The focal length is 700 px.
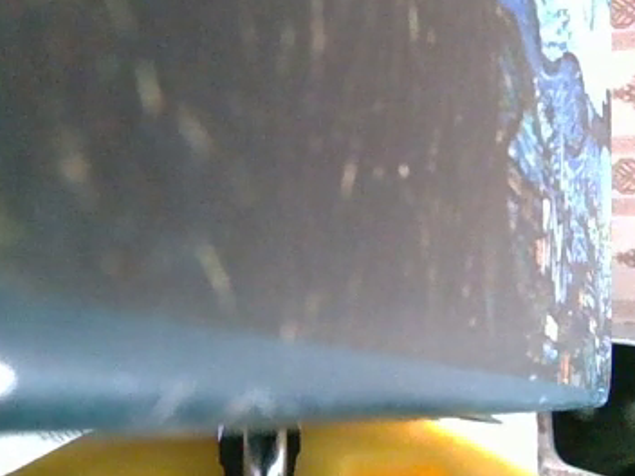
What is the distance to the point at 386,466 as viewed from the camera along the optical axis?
0.247 feet

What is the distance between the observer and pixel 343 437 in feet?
0.255

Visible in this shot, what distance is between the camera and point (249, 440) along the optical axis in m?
0.071

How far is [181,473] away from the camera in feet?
0.234

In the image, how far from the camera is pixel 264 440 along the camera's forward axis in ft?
0.237

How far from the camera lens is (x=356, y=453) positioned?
76 mm
